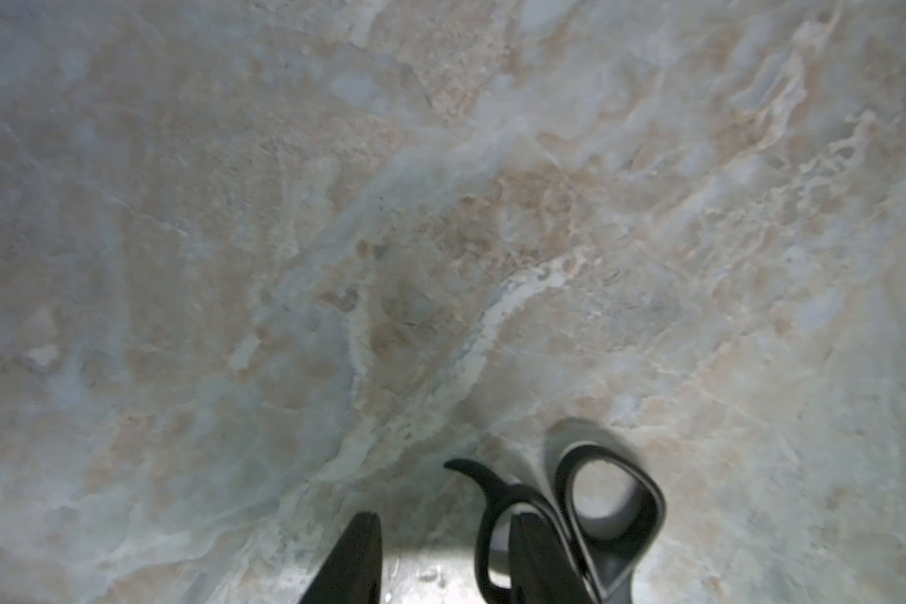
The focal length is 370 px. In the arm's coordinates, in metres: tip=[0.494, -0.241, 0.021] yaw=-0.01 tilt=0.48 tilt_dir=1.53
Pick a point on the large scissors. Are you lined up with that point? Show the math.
Large scissors: at (573, 573)
Going straight down, the gripper lands at: (444, 512)
Error right in the picture ~ 0.025 m
Error up in the picture ~ 0.004 m
Picture right, in the arm's axes = (cos(yaw), sin(yaw)) = (cos(-0.01), sin(-0.01)) = (1.000, -0.010)
Picture up, in the arm's axes = (-sin(yaw), cos(yaw)) = (0.010, 1.000)
Move = error right * picture right + error up * picture up = 0.025 * (1.000, -0.010) + 0.004 * (0.010, 1.000) = (0.025, 0.004) m
Target = tip + move = (0.494, -0.241) + (0.025, 0.004) = (0.519, -0.237) m
Length of the move = sqrt(0.025**2 + 0.004**2) = 0.025 m
Lined up (within 0.02 m)? 0.025 >= 0.02, so no
